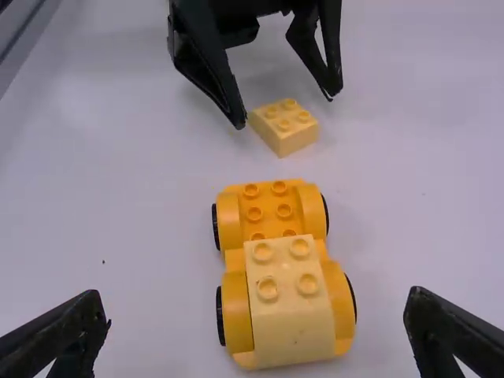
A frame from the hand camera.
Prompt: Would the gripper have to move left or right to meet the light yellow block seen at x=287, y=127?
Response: right

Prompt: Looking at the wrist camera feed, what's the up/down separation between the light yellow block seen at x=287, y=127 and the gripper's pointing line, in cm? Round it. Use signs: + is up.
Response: 2

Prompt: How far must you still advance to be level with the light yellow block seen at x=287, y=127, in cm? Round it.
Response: 14

